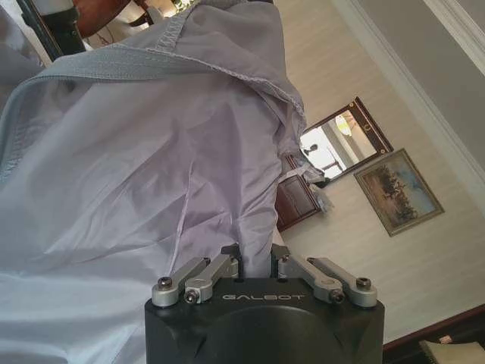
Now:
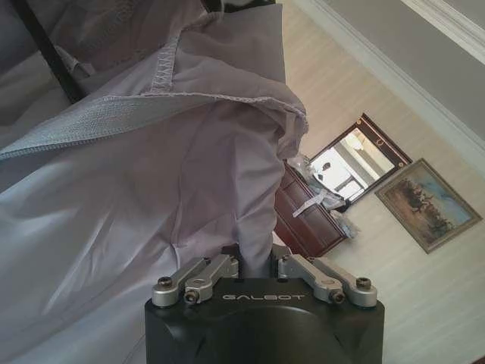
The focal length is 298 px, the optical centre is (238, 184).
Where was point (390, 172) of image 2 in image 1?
[371, 157]
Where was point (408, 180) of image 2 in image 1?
[386, 167]
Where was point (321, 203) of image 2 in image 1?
[302, 175]
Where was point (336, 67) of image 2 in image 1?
[340, 47]
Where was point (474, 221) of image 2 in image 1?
[437, 212]
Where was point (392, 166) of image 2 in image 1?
[375, 152]
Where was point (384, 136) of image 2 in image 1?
[372, 122]
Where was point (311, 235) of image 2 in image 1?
[288, 204]
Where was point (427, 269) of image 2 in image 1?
[388, 250]
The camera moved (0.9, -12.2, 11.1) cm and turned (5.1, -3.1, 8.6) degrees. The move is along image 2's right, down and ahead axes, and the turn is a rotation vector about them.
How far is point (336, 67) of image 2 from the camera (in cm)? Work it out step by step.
Match in image 1: (340, 47)
Lens distortion: small
Without the rotation = (340, 47) rotated by (-5.1, 3.1, -8.6) degrees = (335, 61)
Shift in y = 61 - 67 = -6 px, too small to triangulate
Estimated depth: about 364.1 cm
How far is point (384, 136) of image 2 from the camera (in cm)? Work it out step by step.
Match in image 1: (372, 122)
Lens distortion: small
Without the rotation = (372, 122) rotated by (-5.1, 3.1, -8.6) degrees = (380, 127)
Shift in y = 127 - 136 = -9 px, too small to triangulate
Estimated depth: about 328.0 cm
